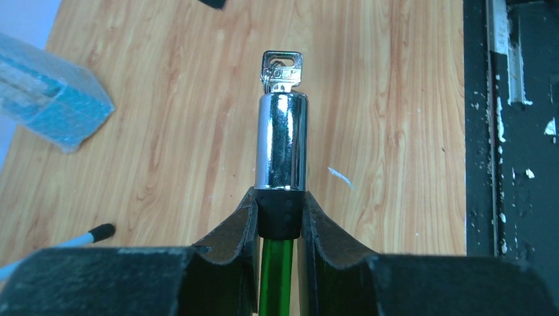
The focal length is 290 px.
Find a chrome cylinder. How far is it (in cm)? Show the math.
Pixel: (284, 106)
Endpoints: (280, 189), (282, 92)
Size in the image = sqrt((282 - 280)^2 + (189 - 92)^2) = 97 px
Actual size ≈ 3.8 cm
Distance = focal length * actual size / size in the image = 290 * 3.8 / 97 = 11.4 cm
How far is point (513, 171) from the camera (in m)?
0.240
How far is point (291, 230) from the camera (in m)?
0.090
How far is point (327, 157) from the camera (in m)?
0.299
